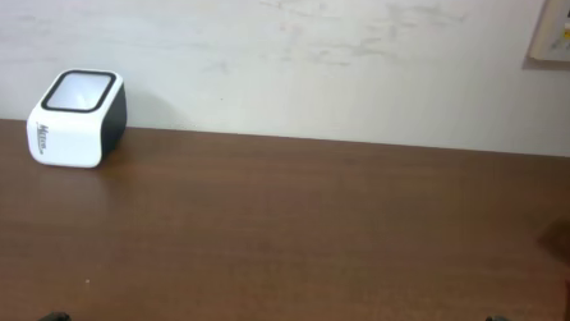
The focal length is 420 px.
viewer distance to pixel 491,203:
506 mm.
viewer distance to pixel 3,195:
442 mm.
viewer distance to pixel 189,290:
335 mm.
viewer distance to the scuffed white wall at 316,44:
589 mm.
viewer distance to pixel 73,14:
574 mm.
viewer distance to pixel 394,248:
410 mm.
